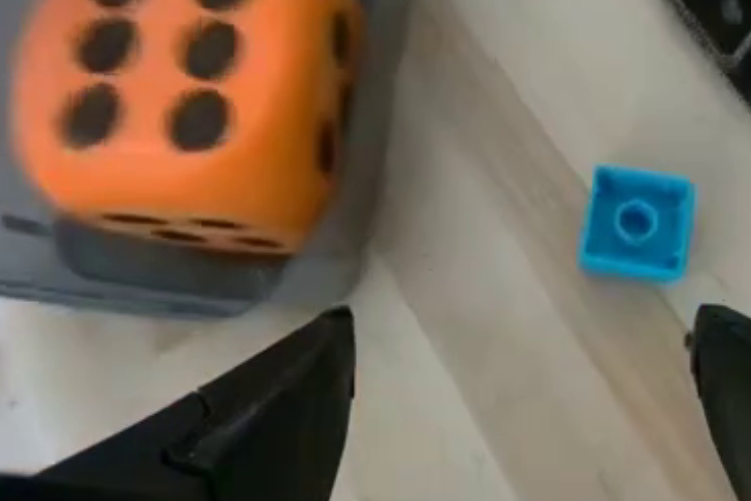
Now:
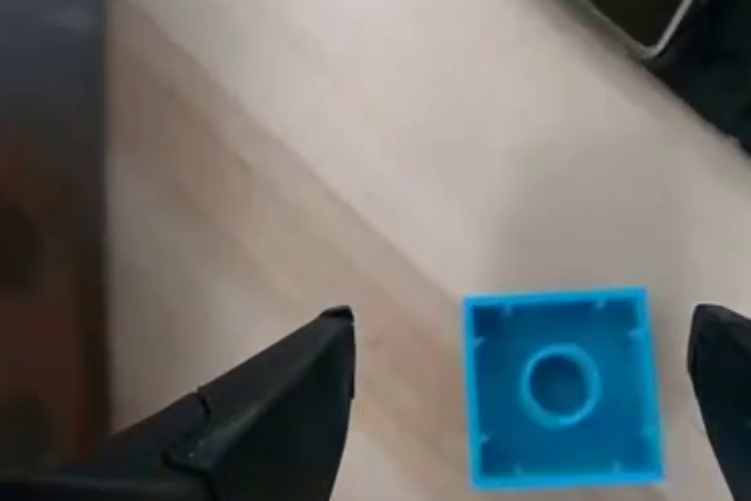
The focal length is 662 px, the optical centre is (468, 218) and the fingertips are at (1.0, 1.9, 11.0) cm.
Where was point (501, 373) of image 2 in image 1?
[606, 207]
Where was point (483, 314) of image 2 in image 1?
[601, 175]
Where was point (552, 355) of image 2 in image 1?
[635, 204]
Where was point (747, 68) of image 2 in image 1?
out of view
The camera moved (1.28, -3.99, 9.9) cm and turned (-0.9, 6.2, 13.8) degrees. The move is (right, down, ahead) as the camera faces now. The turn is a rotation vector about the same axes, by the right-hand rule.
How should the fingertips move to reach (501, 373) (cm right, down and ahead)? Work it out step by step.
In image 1: (606, 207)
Lens distortion: small
Without the rotation = (606, 207) rotated by (0.9, -6.2, -13.8) degrees = (526, 173)
Disparity in y = 173 - 373 = -200 px
Pixels from centre = 173 - 218 = -45 px
Depth = (focal length · move down - pixels from centre · move ahead) / disparity = (662 · (-3.99) - (-45) · 9.9) / (-200) = (-2641.38 - (-445.5)) / (-200) = -2195.88 / (-200) = 11.0 cm
Right of the camera = (x - centre x) · depth / focal length = (501 - 468) · 11.0 / 662 = 0.5 cm
Down from the camera = (y - centre y) · depth / focal length = (373 - 218) · 11.0 / 662 = 2.6 cm
From the fingertips = (right, down, depth) - fingertips = (0.5, 2.6, 11.0) - (1.0, 1.9, 11.0) = (-0.5, 0.7, 0.0) cm
Between the fingers? yes
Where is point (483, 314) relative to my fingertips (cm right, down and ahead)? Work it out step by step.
In image 1: (601, 175)
Lens distortion: small
Without the rotation = (601, 175) rotated by (0.9, -6.2, -13.8) degrees = (514, 144)
Disparity in y = 144 - 314 = -170 px
Pixels from centre = 144 - 218 = -74 px
Depth = (focal length · move down - pixels from centre · move ahead) / disparity = (662 · (-3.99) - (-74) · 9.9) / (-170) = (-2641.38 - (-732.6)) / (-170) = -1908.78 / (-170) = 11.2 cm
Right of the camera = (x - centre x) · depth / focal length = (483 - 468) · 11.2 / 662 = 0.3 cm
Down from the camera = (y - centre y) · depth / focal length = (314 - 218) · 11.2 / 662 = 1.6 cm
From the fingertips = (right, down, depth) - fingertips = (0.3, 1.6, 11.2) - (1.0, 1.9, 11.0) = (-0.7, -0.3, 0.2) cm
Between the fingers? yes
